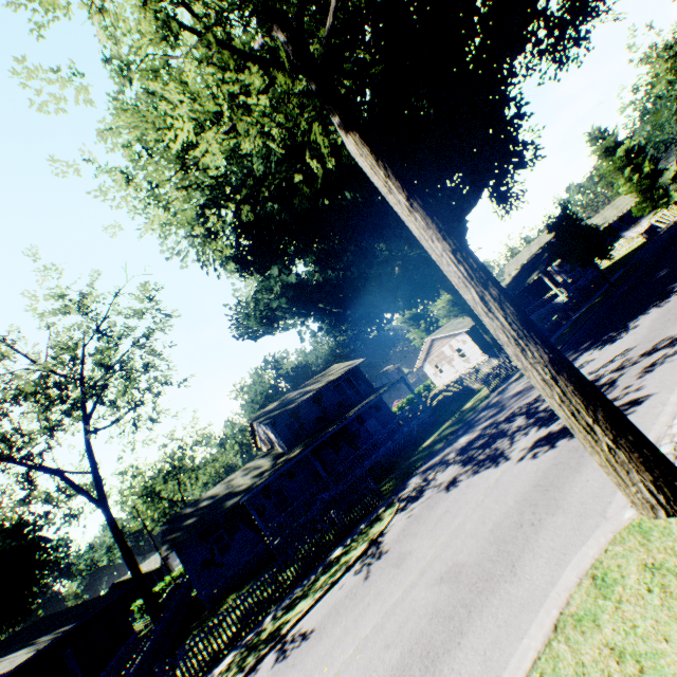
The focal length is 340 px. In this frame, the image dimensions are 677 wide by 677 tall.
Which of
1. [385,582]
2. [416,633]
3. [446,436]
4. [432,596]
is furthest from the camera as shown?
[446,436]

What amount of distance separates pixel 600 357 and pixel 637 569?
11.9 metres

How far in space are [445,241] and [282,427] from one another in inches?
996

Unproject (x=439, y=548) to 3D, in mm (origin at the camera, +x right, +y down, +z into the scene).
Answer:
(2735, 5685, 9164)

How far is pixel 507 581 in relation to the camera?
21.0 ft

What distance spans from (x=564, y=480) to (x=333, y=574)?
886 centimetres

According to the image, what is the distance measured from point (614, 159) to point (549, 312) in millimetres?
23182

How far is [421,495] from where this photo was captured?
1391 centimetres

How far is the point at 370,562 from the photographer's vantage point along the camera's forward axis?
11500 millimetres

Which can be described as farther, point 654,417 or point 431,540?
point 431,540

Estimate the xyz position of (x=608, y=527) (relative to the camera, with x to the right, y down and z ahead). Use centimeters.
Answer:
(468, 327, 586)

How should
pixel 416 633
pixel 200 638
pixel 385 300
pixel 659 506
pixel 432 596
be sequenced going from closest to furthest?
pixel 659 506 → pixel 416 633 → pixel 432 596 → pixel 200 638 → pixel 385 300

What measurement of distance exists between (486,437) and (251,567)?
70.5 feet

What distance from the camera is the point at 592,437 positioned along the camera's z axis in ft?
18.1

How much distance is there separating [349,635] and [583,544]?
6026 mm

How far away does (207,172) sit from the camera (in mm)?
15555

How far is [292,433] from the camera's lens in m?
29.3

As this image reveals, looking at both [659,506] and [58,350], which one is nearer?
[659,506]

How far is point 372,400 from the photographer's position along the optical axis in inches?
1056

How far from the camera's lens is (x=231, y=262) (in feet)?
79.0

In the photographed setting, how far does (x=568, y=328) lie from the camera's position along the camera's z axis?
24.0m

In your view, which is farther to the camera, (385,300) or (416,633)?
(385,300)

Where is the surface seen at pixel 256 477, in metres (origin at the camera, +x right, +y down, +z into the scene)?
(-6.52, 11.06, 26.91)
